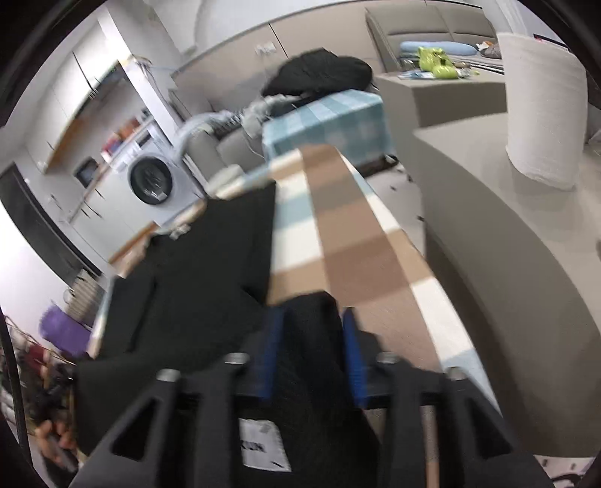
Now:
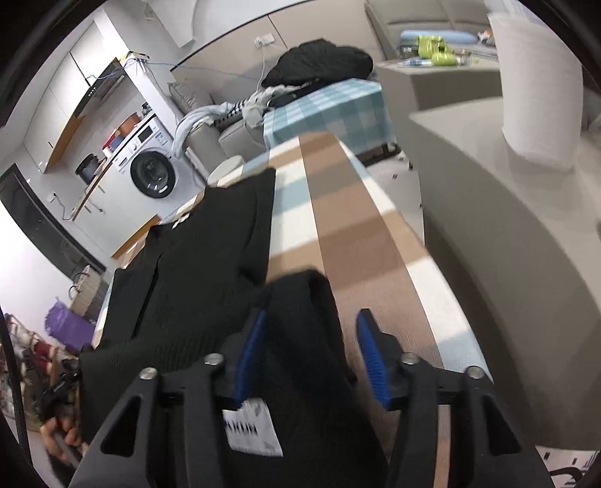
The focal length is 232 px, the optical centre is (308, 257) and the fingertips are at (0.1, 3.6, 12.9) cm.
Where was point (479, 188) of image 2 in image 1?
[484, 208]
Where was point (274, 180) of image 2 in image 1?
[275, 193]
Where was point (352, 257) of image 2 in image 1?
[357, 276]
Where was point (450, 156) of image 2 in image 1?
[456, 175]
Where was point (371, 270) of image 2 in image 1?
[376, 289]
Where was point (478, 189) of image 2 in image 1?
[482, 209]
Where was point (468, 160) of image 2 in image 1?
[473, 179]
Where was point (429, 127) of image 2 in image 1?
[434, 145]
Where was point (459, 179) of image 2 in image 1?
[464, 198]
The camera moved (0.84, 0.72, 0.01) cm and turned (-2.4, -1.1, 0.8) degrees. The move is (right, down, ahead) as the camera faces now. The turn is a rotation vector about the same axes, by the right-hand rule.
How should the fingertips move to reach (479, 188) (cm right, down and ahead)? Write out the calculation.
Same point in image 1: (484, 208)
Lens distortion: too large to triangulate
Estimated depth ≈ 14.5 cm
Right of the camera ≈ 13.9 cm
Down from the camera ≈ -5.6 cm
Offset = (right, down, depth) - fingertips = (13.9, -5.6, 14.5) - (0.1, 3.6, 12.9) = (13.8, -9.2, 1.6) cm
Between the fingers? no
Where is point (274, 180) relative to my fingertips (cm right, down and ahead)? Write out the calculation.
Same point in image 1: (275, 193)
Lens distortion: small
With the camera's turn undone = (275, 193) rotated by (2.4, 1.1, -0.8) degrees = (278, 183)
Shift in x = 278 - 274 = 4 px, too small to triangulate
Estimated depth ≈ 32.7 cm
Right of the camera ≈ -5.1 cm
Down from the camera ≈ -11.4 cm
Offset = (right, down, depth) - fingertips = (-5.1, -11.4, 32.7) - (0.1, 3.6, 12.9) = (-5.2, -15.0, 19.8) cm
Between the fingers? no
